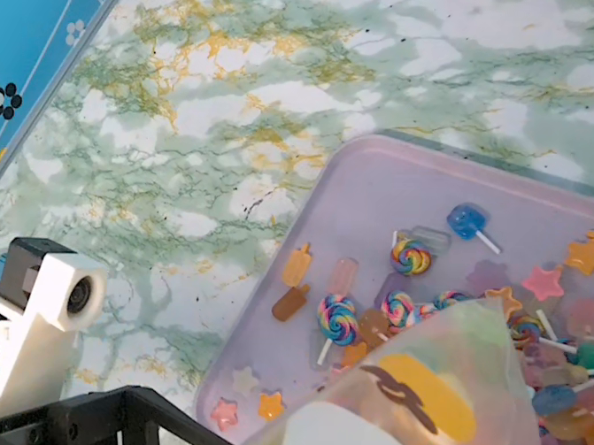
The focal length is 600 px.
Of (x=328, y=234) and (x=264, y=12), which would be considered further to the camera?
(x=264, y=12)

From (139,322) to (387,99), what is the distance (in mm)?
274

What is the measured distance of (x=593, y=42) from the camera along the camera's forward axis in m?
0.525

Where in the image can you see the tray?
(378, 202)

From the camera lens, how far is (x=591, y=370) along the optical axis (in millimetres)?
404

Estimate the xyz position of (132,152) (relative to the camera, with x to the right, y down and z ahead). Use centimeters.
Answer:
(-16.8, -6.8, 59.1)

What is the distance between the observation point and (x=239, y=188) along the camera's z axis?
1.783ft

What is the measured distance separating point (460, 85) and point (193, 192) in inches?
9.03

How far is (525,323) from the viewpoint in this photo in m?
0.444

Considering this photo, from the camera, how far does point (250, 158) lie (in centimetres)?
55.3

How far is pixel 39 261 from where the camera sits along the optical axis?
10.50 inches

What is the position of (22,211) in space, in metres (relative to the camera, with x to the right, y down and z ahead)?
(-0.295, -0.012, 0.596)

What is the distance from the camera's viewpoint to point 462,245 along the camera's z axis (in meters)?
0.478

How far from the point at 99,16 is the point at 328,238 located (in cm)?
41.2

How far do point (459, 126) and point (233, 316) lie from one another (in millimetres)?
221

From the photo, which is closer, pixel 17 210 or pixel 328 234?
pixel 328 234

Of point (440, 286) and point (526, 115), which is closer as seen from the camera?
point (440, 286)

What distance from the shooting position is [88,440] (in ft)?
0.947
